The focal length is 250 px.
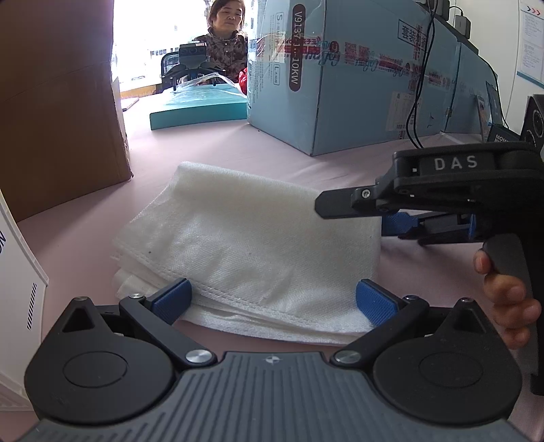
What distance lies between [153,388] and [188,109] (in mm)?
474

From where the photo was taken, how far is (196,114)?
0.436 m

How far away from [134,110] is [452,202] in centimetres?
71.5

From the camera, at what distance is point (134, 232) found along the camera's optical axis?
16.0 cm

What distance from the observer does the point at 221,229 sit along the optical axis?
160 millimetres

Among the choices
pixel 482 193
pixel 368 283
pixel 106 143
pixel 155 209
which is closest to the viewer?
pixel 482 193

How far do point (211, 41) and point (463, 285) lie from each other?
53.33 inches

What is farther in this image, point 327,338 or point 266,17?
point 266,17

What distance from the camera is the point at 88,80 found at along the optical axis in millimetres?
173

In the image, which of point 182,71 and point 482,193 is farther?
point 182,71

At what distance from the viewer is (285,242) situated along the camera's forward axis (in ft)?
0.522

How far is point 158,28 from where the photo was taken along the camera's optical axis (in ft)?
7.924

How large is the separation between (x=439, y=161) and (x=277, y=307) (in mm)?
115

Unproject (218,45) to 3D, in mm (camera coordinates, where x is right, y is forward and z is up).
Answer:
(-269, 1029, 887)

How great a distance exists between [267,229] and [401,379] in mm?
124

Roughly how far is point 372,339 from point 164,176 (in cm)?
27.5

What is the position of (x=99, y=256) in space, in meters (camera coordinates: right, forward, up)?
(-0.142, 0.173, -0.027)

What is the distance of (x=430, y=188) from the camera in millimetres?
99

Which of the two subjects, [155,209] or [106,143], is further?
[106,143]

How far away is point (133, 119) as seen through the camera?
19.43 inches

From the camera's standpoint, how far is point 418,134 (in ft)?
1.544

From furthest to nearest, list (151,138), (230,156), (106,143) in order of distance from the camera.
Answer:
(151,138) > (230,156) > (106,143)

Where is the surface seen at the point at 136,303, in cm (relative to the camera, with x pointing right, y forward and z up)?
(-5.3, 8.6, -3.2)
